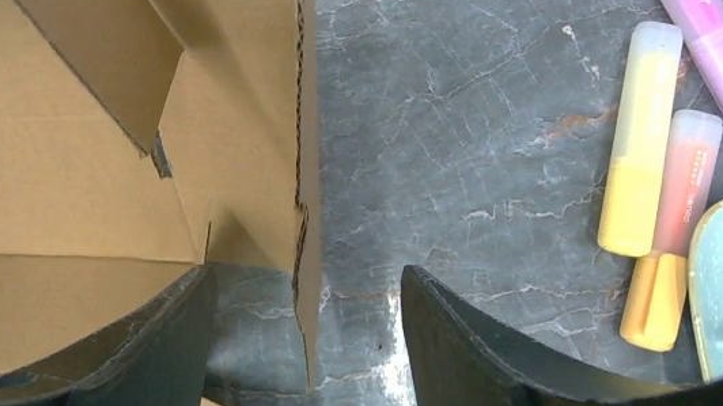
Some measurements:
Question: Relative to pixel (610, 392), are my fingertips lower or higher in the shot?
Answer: higher

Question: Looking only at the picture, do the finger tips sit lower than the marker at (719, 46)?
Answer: yes

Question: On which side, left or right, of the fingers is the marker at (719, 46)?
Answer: right

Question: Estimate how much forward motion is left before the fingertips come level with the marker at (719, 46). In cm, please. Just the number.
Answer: 14.1

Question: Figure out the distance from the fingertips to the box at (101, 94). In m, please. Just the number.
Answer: 0.071

